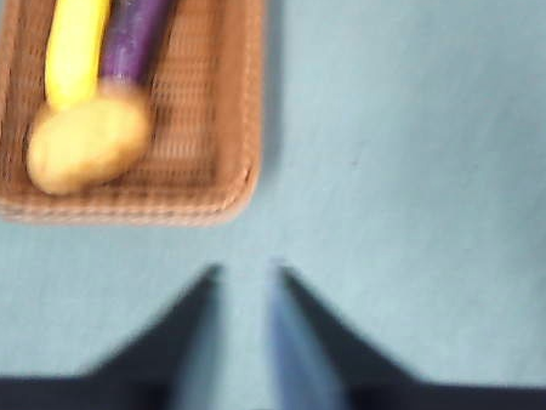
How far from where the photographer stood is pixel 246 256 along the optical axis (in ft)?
1.429

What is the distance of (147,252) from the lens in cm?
43.2

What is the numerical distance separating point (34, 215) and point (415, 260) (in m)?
0.286

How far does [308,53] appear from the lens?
479 mm

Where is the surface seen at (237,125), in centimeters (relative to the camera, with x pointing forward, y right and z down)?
(39.8, -2.6, -5.8)

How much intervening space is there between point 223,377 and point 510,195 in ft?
0.888

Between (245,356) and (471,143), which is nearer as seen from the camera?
(245,356)

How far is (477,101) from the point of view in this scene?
47.5cm

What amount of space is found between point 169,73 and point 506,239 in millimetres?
308

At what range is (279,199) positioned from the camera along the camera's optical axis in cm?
44.7

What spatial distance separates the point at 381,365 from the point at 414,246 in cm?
37.0

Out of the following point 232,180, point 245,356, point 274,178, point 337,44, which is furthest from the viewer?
point 337,44

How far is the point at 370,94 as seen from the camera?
18.61 inches

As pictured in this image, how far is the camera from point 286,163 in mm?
455

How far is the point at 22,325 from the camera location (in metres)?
0.415

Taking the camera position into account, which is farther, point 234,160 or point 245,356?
point 245,356

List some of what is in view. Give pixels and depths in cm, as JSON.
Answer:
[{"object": "potato", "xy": [89, 146], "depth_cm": 37.9}, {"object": "eggplant", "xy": [149, 1], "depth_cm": 42.3}, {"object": "corn", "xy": [78, 24], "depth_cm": 41.5}]

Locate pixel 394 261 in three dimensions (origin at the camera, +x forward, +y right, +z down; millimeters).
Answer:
(440, 96, 44)
